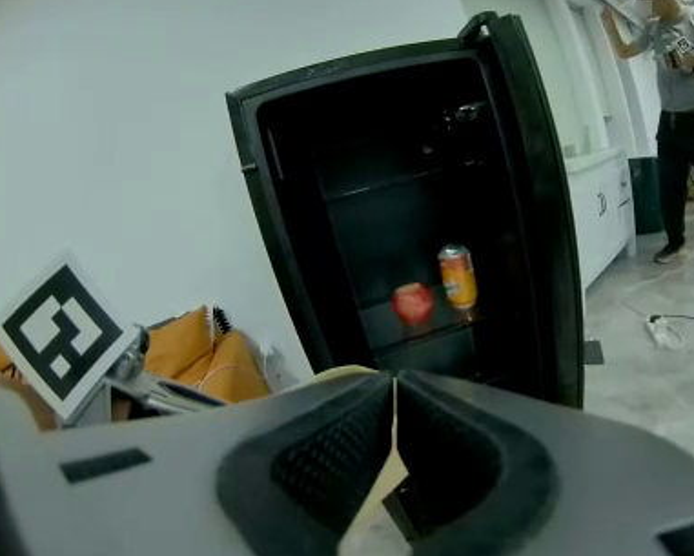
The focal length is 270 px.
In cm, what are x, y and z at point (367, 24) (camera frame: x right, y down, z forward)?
(5.5, -122.0, 100.5)

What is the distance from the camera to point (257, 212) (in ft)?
1.149

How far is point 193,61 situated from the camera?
0.849 m

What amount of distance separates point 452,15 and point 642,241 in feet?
7.182

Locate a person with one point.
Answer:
(691,119)

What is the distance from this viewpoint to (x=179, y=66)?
2.750ft

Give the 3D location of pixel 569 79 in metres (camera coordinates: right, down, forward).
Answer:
(2.210, -1.971, 1.778)

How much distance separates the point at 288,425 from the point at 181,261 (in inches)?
43.75

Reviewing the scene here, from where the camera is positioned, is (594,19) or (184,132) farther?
(594,19)

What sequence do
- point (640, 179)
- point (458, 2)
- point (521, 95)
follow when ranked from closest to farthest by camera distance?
1. point (521, 95)
2. point (458, 2)
3. point (640, 179)

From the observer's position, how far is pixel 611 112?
204.6 cm

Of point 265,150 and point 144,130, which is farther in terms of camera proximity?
point 144,130

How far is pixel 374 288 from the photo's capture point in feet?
2.254

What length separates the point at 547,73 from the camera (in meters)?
1.676

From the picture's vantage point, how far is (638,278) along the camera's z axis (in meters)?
1.120

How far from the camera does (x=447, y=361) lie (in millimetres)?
738

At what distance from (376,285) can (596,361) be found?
100.4cm

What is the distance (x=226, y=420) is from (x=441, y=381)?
0.073 m
